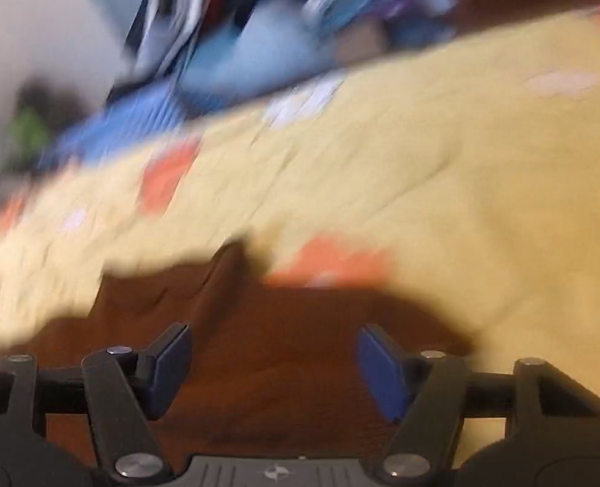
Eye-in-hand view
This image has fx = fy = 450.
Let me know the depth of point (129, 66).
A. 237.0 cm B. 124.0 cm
A

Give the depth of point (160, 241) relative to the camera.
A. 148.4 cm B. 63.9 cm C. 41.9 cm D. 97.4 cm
C

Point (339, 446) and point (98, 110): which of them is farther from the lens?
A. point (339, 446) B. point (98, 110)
B

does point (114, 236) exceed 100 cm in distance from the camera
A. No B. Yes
A

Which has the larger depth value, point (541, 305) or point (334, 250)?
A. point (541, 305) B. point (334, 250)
B

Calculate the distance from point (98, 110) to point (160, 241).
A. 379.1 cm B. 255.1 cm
B

